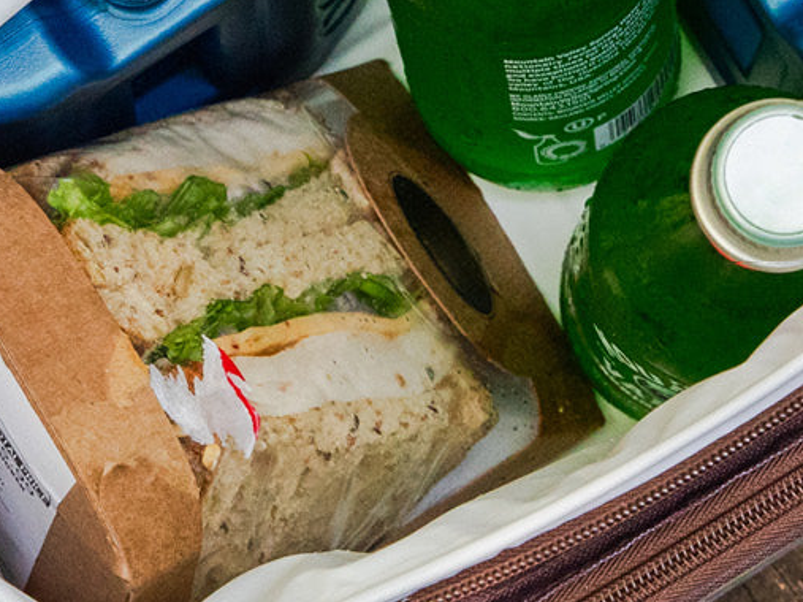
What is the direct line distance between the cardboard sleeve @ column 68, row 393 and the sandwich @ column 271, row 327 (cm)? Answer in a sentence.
The cardboard sleeve @ column 68, row 393 and the sandwich @ column 271, row 327 are 5.6cm apart.
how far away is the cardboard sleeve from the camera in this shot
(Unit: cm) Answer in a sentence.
Looking through the camera, the cardboard sleeve is about 54.5cm away.
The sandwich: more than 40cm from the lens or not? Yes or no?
yes
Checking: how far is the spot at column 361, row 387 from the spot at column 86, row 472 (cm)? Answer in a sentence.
The Euclidean distance from the spot at column 361, row 387 to the spot at column 86, row 472 measures 7.4cm.
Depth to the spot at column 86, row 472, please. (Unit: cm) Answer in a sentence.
The image puts the spot at column 86, row 472 at a depth of 53.7cm.
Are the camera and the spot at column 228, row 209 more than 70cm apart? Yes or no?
no
